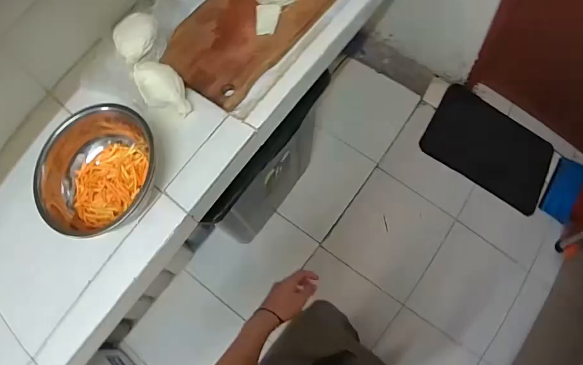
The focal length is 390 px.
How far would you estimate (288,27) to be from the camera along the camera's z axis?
0.715 meters

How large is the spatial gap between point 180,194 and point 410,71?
4.681 feet

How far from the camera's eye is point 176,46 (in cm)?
70.2

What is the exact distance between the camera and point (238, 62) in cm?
68.4

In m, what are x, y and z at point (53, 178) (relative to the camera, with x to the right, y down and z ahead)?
(-0.409, -0.005, 0.590)

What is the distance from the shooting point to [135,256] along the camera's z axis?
1.962 feet

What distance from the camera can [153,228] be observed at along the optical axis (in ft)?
2.005

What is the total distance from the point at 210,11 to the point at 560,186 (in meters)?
1.614

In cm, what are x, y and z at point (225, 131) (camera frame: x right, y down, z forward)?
(-11.2, -8.8, 66.4)

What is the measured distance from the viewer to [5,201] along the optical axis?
1.839 ft

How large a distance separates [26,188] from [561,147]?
202.2 cm

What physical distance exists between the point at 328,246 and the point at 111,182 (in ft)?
3.221

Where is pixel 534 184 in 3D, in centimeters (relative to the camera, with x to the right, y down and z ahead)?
(109.8, 1.4, 152.8)

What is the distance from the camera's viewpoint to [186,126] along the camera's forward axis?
26.14 inches

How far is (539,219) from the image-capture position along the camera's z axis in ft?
4.775

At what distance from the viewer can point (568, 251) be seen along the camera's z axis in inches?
54.14
